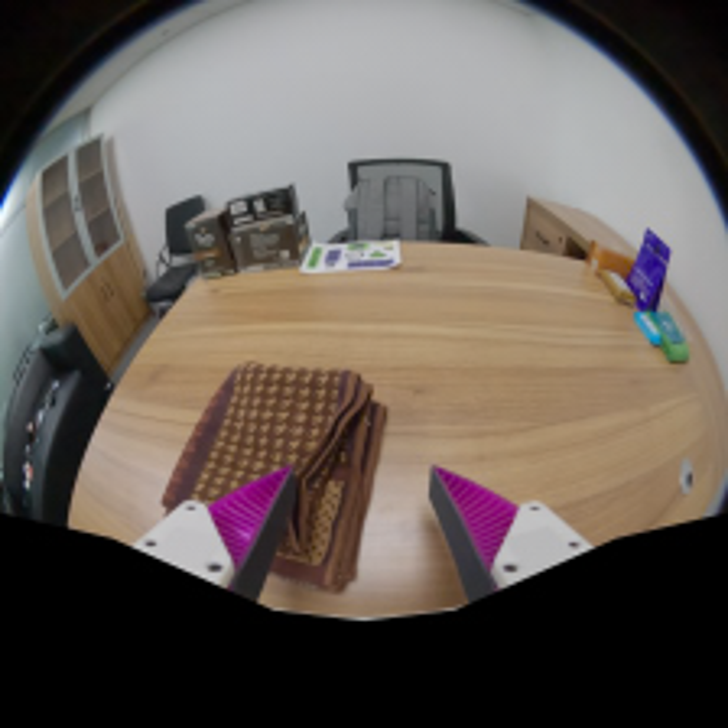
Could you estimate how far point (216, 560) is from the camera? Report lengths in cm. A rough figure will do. Looks like 6 centimeters.
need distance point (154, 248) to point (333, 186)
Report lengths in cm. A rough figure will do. It comes to 148 centimeters.
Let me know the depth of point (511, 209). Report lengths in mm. Roughly 1386 millimeters from the viewpoint.
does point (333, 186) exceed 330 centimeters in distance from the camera no
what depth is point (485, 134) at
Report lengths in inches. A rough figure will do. Point (485, 134) sits about 42 inches away.
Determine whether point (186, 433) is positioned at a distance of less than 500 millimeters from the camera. yes
